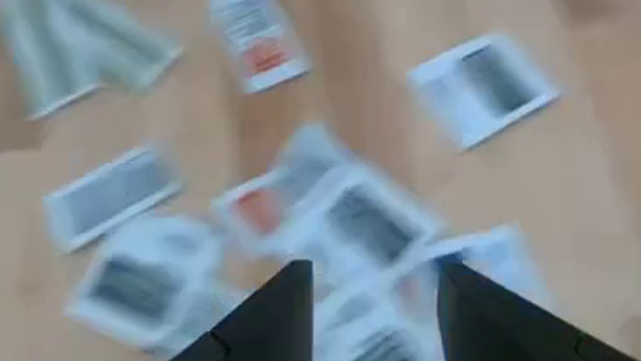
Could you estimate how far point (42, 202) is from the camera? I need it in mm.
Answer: Estimated at 257 mm.
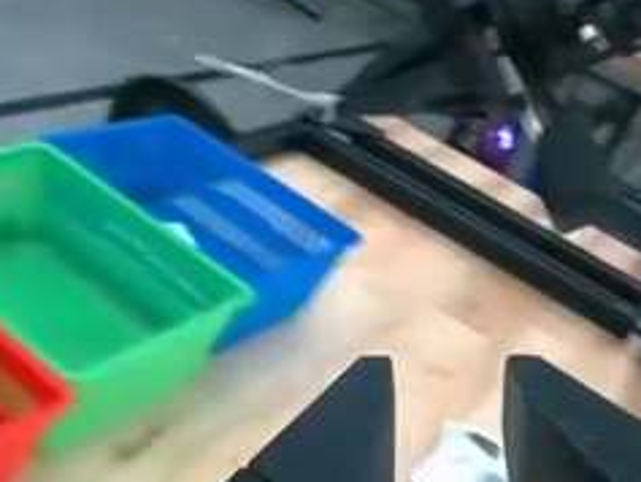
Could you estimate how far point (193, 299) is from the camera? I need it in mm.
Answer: Estimated at 426 mm.
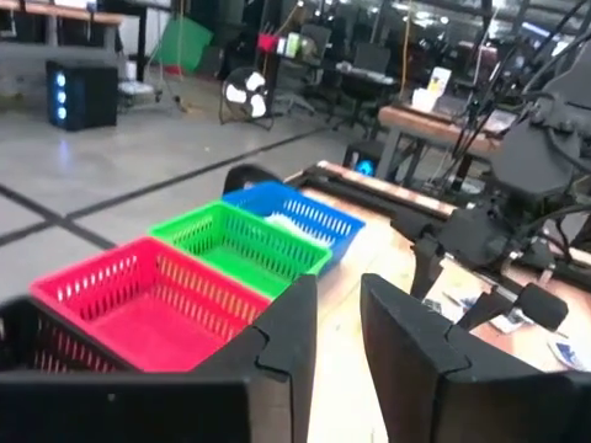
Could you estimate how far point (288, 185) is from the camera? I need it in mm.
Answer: Estimated at 683 mm.
